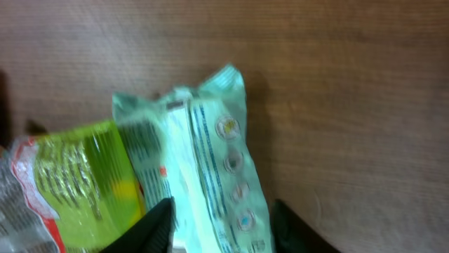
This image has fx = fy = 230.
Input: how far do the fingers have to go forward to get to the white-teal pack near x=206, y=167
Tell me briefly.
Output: 1.9cm ahead.
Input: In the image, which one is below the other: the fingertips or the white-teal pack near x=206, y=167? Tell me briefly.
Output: The fingertips appear below the white-teal pack near x=206, y=167 in the image.
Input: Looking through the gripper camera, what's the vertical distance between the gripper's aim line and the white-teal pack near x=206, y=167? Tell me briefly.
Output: 0.7cm up in the wrist view.
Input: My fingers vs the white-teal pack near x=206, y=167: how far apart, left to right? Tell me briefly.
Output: About 0.8cm left, I think.
